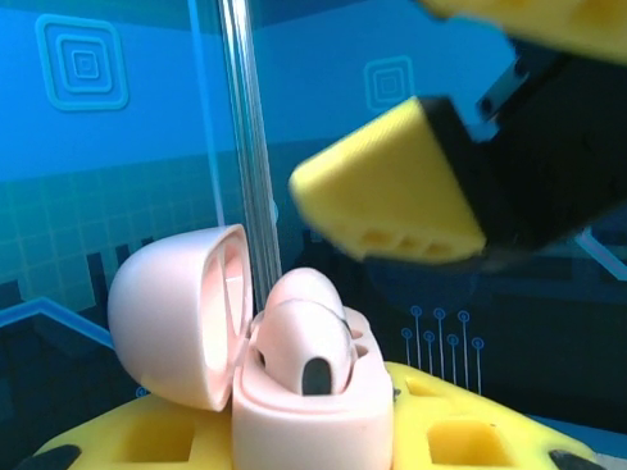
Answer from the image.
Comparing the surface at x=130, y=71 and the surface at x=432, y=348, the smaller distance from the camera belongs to the surface at x=130, y=71.
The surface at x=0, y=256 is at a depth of 55 centimeters.
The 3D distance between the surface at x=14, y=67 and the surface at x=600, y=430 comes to 85 centimeters.
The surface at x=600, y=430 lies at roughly 66 centimeters from the camera.
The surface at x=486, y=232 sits 16 centimeters from the camera.
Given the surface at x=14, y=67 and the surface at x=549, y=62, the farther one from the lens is the surface at x=14, y=67.
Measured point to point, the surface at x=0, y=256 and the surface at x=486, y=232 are 56 centimeters apart.
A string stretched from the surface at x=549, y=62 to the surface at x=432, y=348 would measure 68 centimeters.
